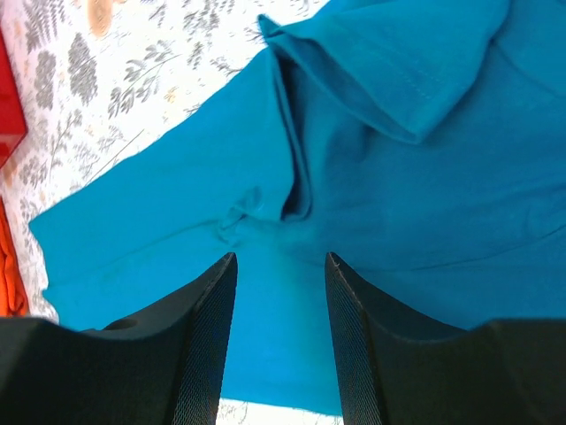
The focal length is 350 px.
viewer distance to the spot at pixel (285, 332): 20.2cm
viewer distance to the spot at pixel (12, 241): 54.6cm
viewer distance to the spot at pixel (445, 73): 11.8cm
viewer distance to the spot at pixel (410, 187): 14.4cm
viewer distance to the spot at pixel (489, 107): 12.3cm
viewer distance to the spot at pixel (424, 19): 11.9cm
